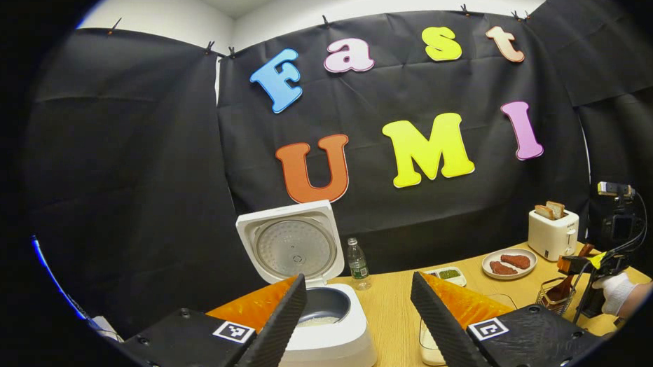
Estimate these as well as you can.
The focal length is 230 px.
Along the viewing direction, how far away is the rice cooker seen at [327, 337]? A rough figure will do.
28 centimeters.
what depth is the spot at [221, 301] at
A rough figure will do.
73 centimeters.
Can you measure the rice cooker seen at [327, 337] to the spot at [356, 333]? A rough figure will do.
5 centimeters.
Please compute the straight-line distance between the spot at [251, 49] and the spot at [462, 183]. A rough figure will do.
124 centimeters.
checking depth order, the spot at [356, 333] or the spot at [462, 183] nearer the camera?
The spot at [356, 333].
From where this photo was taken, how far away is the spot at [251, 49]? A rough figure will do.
93 centimeters.
